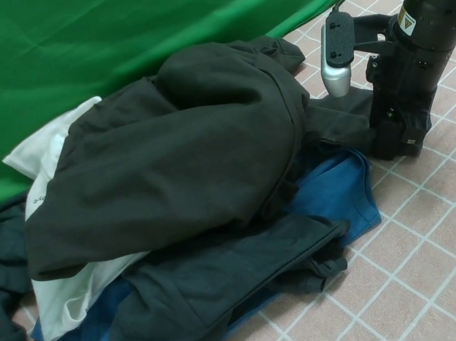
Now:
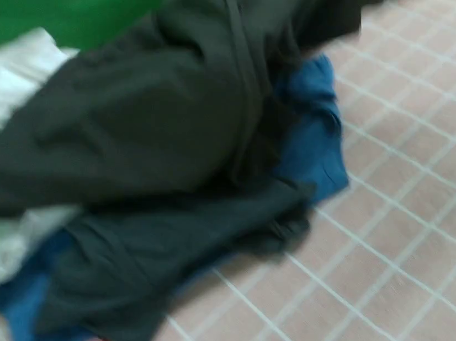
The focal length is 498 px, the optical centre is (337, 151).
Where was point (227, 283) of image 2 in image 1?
[272, 325]
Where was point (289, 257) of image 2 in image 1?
[328, 297]
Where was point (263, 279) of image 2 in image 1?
[305, 319]
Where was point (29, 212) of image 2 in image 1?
[90, 266]
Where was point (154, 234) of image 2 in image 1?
[203, 280]
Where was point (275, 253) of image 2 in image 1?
[316, 292]
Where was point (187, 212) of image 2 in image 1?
[232, 258]
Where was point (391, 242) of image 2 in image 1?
[424, 277]
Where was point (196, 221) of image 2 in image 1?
[240, 265]
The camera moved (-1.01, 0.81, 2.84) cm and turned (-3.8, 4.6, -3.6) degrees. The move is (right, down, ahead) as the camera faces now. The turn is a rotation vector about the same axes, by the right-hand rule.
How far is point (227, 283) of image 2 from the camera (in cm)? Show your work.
In image 1: (272, 325)
Lens distortion: small
With the camera's turn undone = (272, 325) rotated by (3.8, -4.6, 3.6) degrees = (223, 285)
Shift in x = 223 - 227 = -4 px, too small to triangulate
Estimated depth: about 39.1 cm
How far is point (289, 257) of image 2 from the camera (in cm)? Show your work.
In image 1: (328, 297)
Lens distortion: small
With the camera's turn undone = (328, 297) rotated by (3.8, -4.6, 3.6) degrees = (280, 260)
Shift in x = 280 - 289 = -9 px, too small to triangulate
Estimated depth: about 40.1 cm
